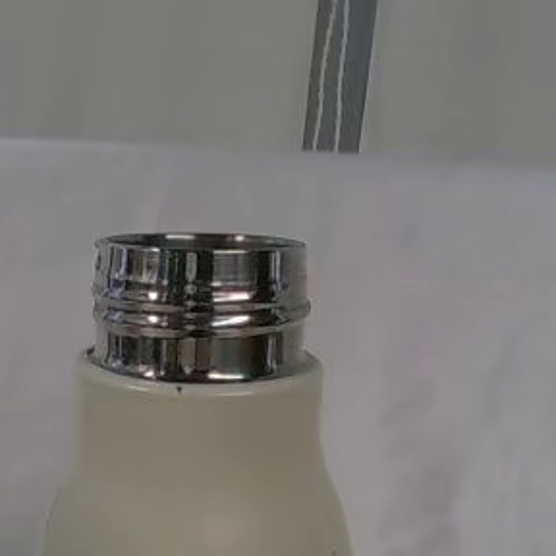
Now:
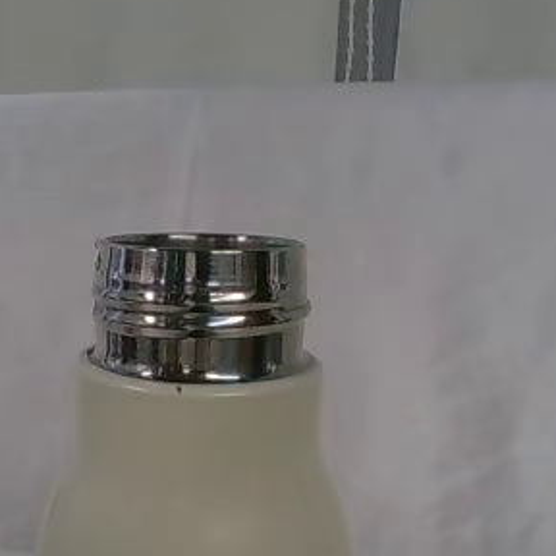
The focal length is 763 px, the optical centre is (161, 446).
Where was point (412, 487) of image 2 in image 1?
[358, 545]
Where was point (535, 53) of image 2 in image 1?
[495, 127]
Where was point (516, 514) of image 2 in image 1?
out of view
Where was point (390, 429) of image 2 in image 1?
[339, 488]
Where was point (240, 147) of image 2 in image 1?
[206, 207]
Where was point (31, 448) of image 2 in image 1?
out of view
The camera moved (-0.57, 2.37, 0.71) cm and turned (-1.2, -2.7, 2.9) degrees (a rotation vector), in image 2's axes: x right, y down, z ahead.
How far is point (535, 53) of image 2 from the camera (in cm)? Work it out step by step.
In image 1: (495, 127)
Lens distortion: too large to triangulate
Depth ≈ 64.5 cm
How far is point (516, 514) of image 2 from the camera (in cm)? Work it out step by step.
In image 1: out of view, so can't triangulate
Depth ≈ 52.9 cm
